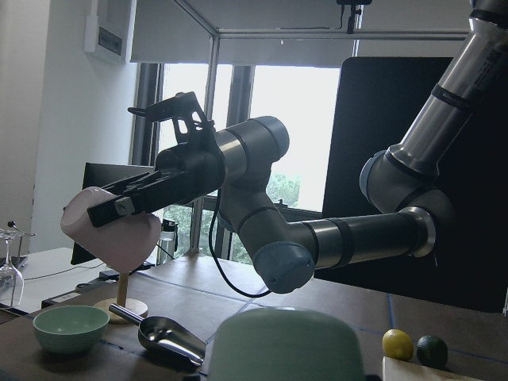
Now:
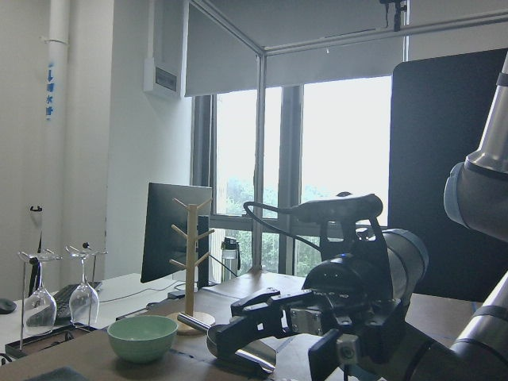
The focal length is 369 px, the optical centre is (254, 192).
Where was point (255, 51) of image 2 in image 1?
[209, 32]
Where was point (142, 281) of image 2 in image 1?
[72, 263]
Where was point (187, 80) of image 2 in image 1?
[134, 45]
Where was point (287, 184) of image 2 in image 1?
hidden
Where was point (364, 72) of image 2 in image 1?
[315, 61]
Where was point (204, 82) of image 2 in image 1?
[152, 49]
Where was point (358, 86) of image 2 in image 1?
[308, 74]
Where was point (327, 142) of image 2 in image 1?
hidden
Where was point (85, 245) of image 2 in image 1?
[10, 224]
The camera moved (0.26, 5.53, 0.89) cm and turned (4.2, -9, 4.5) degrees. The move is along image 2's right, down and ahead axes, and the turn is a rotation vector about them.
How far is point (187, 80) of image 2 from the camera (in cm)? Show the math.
Match in image 1: (134, 45)
Lens distortion: small
With the camera's turn undone = (134, 45) rotated by (-4.2, 9, -4.5) degrees = (188, 87)
Shift in y = 87 - 80 = 7 px, too small to triangulate
Depth by eye ≈ 326.4 cm
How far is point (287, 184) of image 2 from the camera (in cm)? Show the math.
Match in image 1: hidden, so can't triangulate
Depth by eye ≈ 306.4 cm
